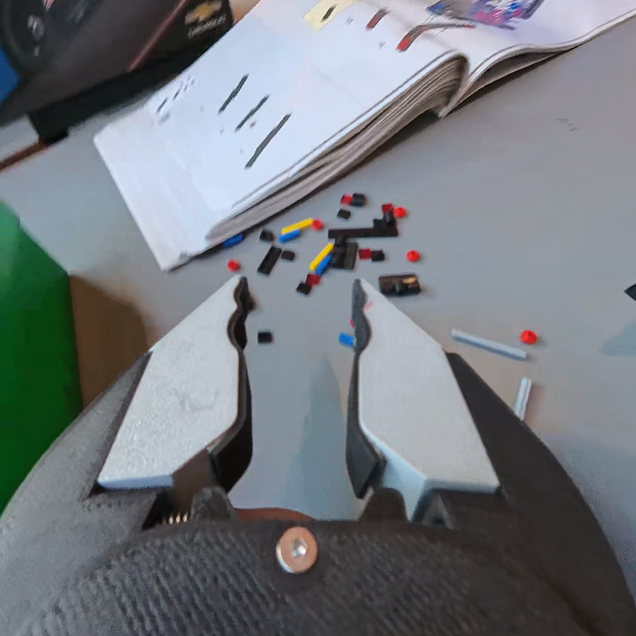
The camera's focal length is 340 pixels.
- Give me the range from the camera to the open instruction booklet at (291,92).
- Around 27 cm
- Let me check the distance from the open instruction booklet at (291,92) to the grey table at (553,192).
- Around 21 cm
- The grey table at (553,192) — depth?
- Around 25 cm
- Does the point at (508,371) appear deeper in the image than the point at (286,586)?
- Yes
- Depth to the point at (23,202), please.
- Around 28 cm
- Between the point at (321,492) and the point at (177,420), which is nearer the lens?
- The point at (177,420)
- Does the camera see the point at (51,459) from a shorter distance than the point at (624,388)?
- Yes
